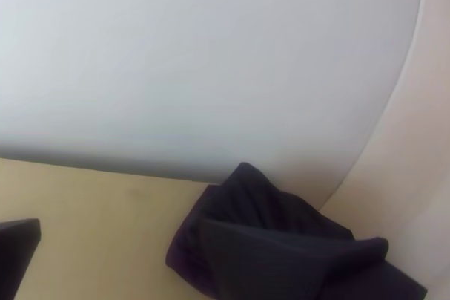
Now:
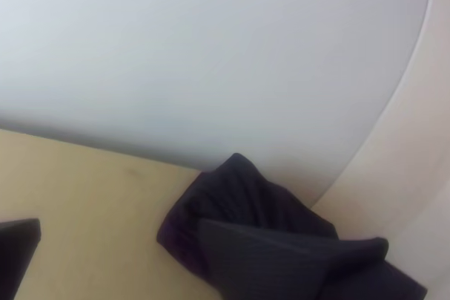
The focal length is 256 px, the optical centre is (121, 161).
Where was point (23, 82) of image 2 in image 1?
[20, 107]
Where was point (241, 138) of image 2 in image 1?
[247, 146]
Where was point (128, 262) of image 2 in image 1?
[137, 288]
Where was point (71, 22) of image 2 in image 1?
[62, 43]
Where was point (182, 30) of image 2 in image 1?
[177, 41]
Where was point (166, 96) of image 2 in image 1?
[167, 111]
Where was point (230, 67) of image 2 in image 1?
[230, 75]
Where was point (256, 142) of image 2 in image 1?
[263, 148]
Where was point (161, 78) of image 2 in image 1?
[160, 93]
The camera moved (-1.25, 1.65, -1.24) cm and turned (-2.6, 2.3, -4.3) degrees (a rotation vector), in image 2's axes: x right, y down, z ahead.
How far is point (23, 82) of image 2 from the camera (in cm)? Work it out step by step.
Match in image 1: (20, 107)
Lens distortion: too large to triangulate
Depth by eye ~ 51.7 cm
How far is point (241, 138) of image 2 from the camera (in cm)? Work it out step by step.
Match in image 1: (247, 146)
Lens distortion: too large to triangulate
Depth by eye ~ 54.0 cm
